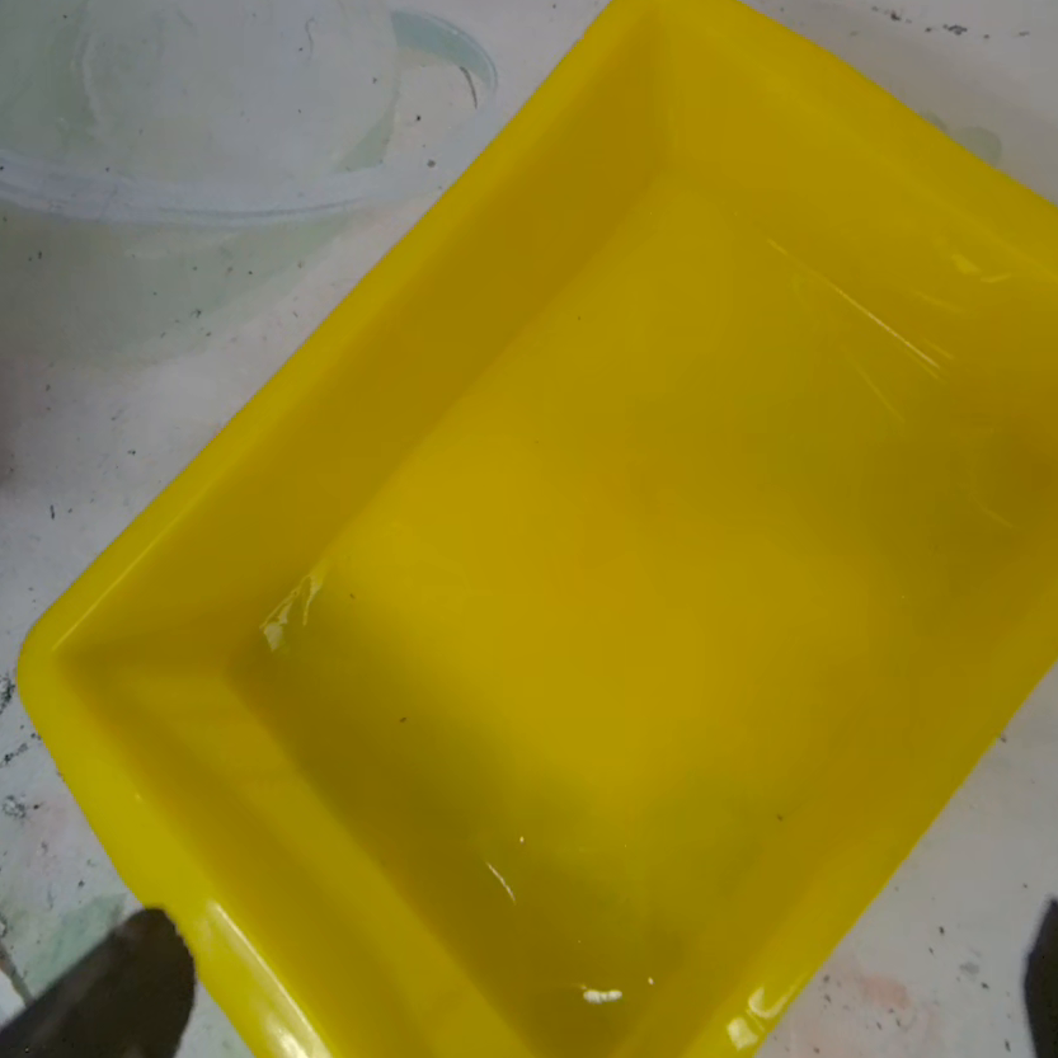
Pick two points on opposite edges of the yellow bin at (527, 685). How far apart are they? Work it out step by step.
Actual span ~ 24.1 cm
Edge pixels: (244, 1037), (940, 134)
Span in the image = sqrt((940 - 244)**2 + (1037 - 134)**2) = 1140 px
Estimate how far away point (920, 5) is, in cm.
29.8
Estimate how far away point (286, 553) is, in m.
0.256
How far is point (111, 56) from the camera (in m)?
0.337
